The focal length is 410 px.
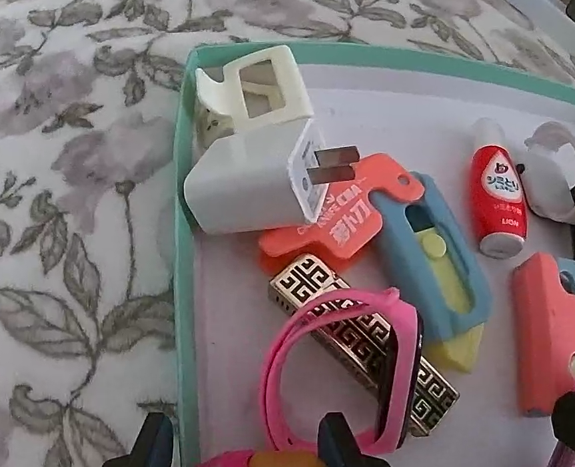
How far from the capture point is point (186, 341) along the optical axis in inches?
5.01

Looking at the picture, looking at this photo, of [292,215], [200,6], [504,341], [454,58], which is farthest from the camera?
[200,6]

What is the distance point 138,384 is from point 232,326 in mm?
43

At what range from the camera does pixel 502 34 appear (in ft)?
0.922

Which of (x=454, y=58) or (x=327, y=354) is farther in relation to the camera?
(x=454, y=58)

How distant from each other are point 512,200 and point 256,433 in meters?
0.149

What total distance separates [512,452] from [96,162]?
0.773ft

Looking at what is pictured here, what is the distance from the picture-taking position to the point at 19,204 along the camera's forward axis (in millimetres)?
176

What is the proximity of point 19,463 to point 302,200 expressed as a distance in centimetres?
15.3

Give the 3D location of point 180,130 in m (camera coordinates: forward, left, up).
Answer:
(0.161, 0.042, 0.043)

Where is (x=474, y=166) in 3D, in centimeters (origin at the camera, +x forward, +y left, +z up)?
(18.5, -9.2, 3.6)

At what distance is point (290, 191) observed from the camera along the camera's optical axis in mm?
130

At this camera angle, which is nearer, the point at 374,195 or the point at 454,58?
the point at 374,195

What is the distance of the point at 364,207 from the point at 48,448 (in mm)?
158

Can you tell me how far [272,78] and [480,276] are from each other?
12.2 cm

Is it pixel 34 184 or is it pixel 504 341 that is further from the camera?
pixel 34 184

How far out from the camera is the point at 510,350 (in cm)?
15.6

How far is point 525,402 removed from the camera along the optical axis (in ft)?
0.458

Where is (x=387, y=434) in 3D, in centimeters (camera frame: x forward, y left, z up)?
(11.1, -3.2, -5.9)

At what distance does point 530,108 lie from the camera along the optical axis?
22.9cm

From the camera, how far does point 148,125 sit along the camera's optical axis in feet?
0.659

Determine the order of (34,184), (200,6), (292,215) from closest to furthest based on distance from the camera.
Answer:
(292,215)
(34,184)
(200,6)

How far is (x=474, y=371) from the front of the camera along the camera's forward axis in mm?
151
